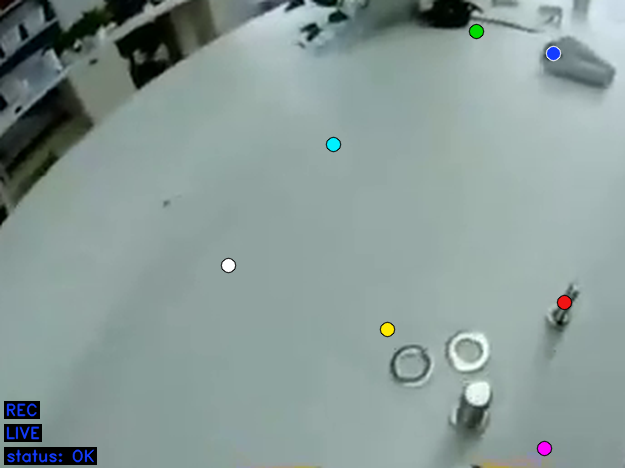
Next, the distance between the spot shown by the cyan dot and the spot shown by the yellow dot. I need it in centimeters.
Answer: 28.6
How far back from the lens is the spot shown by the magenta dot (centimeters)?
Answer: 21.1
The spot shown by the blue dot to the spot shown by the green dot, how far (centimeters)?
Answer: 23.4
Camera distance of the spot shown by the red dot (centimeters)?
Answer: 24.2
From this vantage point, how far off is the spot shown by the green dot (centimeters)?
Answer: 71.7
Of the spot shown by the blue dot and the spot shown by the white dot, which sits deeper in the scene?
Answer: spot shown by the blue dot
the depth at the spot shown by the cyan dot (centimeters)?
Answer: 51.3
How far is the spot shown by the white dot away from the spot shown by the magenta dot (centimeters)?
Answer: 35.1
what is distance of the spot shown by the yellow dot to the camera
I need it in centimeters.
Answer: 31.5
